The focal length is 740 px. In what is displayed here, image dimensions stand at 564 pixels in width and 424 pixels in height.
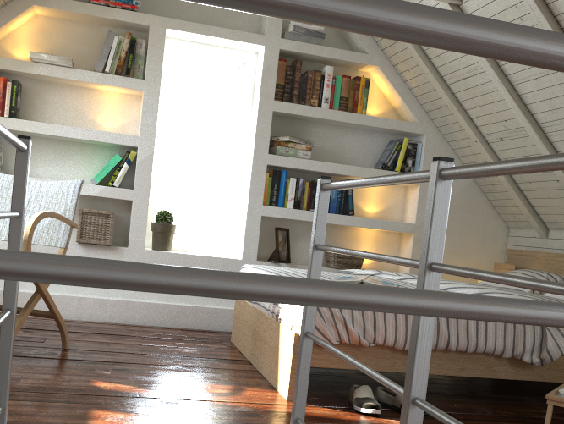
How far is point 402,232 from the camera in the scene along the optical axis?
4.91 metres

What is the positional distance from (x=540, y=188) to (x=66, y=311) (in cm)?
287

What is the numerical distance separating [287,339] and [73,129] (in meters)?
2.18

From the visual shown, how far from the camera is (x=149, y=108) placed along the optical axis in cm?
453

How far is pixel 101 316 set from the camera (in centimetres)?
439

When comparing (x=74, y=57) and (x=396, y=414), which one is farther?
(x=74, y=57)

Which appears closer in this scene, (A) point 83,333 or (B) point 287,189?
(A) point 83,333

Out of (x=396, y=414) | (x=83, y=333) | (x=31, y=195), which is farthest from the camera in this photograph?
(x=83, y=333)

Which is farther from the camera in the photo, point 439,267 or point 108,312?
point 108,312

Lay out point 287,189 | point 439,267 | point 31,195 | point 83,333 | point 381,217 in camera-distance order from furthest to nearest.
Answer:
point 381,217 > point 287,189 > point 83,333 > point 31,195 > point 439,267

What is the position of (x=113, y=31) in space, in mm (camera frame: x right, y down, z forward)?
(-1026, -1092, 4688)

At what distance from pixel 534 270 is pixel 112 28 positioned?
9.53 ft

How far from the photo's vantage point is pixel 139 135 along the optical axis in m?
4.52

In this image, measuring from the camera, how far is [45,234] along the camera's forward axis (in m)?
3.44

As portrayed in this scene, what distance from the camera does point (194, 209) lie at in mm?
4955

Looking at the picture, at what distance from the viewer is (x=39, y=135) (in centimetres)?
454

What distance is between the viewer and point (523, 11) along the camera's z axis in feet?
11.2

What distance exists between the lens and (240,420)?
249 centimetres

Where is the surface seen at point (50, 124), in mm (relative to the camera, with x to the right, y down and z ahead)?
(-1340, -498, 4407)

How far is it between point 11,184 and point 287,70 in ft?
6.30

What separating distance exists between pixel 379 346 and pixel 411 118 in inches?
93.7

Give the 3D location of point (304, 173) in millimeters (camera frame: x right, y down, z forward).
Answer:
(152, -248, 4960)

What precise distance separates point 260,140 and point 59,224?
1.61m
